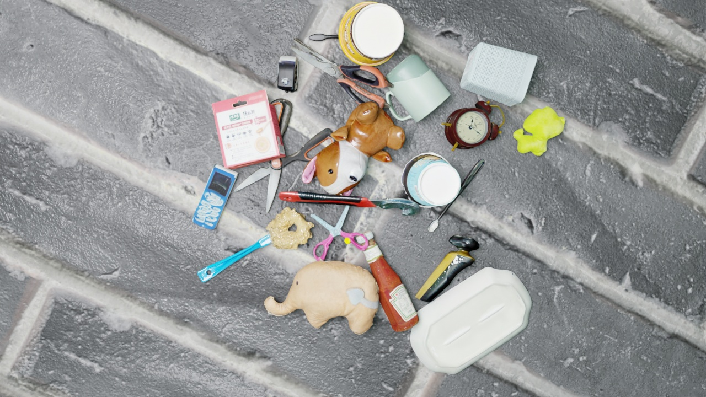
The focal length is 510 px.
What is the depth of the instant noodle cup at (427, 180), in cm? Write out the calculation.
Edges: (401, 180), (461, 180)
True size across the view ≈ 11.3 cm
Apparent size = 461 - 401 = 60 px
Distance from the camera = focal length · true size / apparent size = 510 · 11.3 / 60 = 96.0 cm
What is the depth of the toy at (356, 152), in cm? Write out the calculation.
Edges: (379, 105), (305, 183)
True size across the view ≈ 20.2 cm
Apparent size = √((379 - 305)² + (183 - 105)²) = 108 px
Distance from the camera = focal length · true size / apparent size = 510 · 20.2 / 108 = 95.4 cm
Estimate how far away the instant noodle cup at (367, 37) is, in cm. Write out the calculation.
Edges: (337, 33), (404, 33)
True size across the view ≈ 12.1 cm
Apparent size = 404 - 337 = 67 px
Distance from the camera = focal length · true size / apparent size = 510 · 12.1 / 67 = 92.1 cm
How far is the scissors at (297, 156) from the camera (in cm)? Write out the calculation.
Edges: (292, 106), (234, 191)
True size across the view ≈ 20.2 cm
Apparent size = √((292 - 234)² + (191 - 106)²) = 103 px
Distance from the camera = focal length · true size / apparent size = 510 · 20.2 / 103 = 100.0 cm
